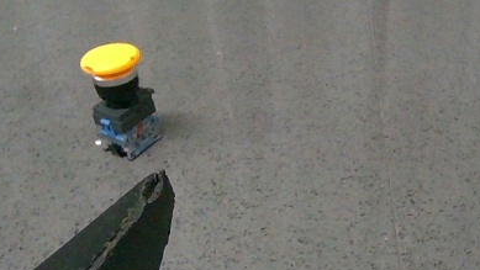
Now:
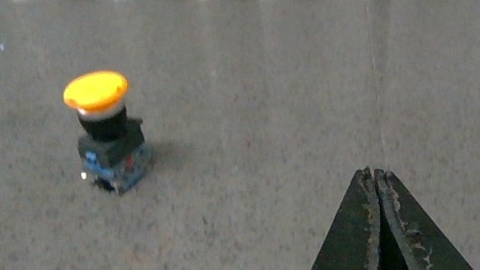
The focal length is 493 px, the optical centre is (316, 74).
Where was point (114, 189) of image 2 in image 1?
[126, 154]
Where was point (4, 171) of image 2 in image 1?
[22, 139]
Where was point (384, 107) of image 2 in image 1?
[383, 84]
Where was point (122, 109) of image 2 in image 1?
[135, 77]
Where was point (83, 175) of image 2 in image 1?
[97, 142]
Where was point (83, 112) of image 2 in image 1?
[98, 79]
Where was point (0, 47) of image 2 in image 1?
[13, 29]
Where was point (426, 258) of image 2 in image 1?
on the gripper
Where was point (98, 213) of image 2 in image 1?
[112, 176]
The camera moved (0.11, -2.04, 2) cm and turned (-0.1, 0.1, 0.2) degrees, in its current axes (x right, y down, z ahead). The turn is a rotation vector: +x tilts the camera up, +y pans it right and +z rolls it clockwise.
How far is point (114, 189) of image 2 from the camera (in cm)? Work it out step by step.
Same point in image 1: (126, 154)
Lens distortion: small
With the camera's turn undone = (126, 154) rotated by (0.1, -0.1, -0.2) degrees = (125, 154)
Parallax in y = 154 - 189 = -35 px
Pixels from centre = 154 - 74 = 80 px
Depth = (focal length * move down - pixels from centre * move ahead) / parallax = (493 * (-2.04) - 80 * 2) / (-35) = (-1005.72 - 160) / (-35) = -1165.72 / (-35) = 33.3 cm
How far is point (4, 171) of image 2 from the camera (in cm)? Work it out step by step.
Same point in image 1: (22, 139)
Lens distortion: small
With the camera's turn undone = (22, 139) rotated by (0.1, -0.1, -0.2) degrees = (21, 139)
Parallax in y = 139 - 171 = -32 px
Pixels from centre = 139 - 74 = 65 px
Depth = (focal length * move down - pixels from centre * move ahead) / parallax = (493 * (-2.04) - 65 * 2) / (-32) = (-1005.72 - 130) / (-32) = -1135.72 / (-32) = 35.5 cm
